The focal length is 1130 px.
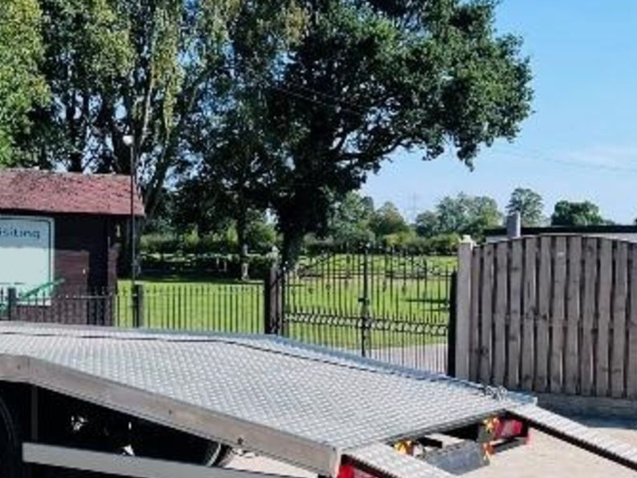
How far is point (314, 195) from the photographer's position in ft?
159

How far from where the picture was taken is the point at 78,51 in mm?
37366

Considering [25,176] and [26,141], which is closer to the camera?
[25,176]

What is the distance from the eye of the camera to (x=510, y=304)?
1295 cm

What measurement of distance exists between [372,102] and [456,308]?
114 feet

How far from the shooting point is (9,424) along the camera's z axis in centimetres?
690

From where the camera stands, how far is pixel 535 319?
12.8 metres

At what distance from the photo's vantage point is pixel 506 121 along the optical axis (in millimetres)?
49567

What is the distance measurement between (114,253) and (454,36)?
3123 centimetres

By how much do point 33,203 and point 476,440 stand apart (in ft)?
41.0

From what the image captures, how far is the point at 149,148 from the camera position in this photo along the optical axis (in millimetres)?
41834

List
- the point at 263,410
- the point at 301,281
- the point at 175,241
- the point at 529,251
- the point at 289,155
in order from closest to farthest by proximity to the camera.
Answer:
the point at 263,410, the point at 529,251, the point at 301,281, the point at 289,155, the point at 175,241

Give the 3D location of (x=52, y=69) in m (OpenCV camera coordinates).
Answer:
(-8.99, -5.65, 38.65)

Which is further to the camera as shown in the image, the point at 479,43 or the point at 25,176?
the point at 479,43

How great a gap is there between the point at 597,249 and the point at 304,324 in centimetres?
499

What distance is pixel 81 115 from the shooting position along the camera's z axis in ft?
137

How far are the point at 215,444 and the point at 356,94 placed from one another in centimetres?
4068

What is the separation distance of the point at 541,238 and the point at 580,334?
1163 millimetres

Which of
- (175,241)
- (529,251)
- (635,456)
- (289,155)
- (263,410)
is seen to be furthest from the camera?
(175,241)

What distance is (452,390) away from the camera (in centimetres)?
758

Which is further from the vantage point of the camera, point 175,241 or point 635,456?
point 175,241

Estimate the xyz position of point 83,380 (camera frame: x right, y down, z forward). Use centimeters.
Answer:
(-135, 82, 642)

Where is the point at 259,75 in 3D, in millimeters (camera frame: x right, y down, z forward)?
(-2257, -6158, 43789)
